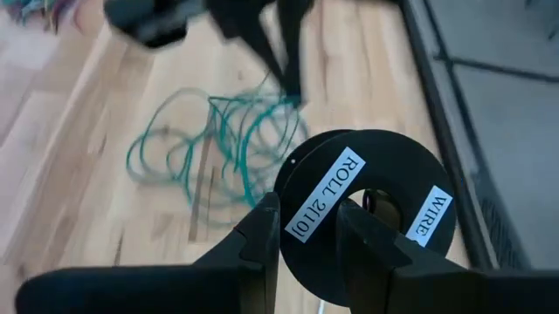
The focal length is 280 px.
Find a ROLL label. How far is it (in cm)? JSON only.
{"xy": [348, 165], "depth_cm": 10.6}
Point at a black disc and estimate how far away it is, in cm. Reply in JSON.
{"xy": [403, 171], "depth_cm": 11.0}
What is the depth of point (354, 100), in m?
0.461
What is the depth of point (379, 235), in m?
0.072
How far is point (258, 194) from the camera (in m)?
0.357
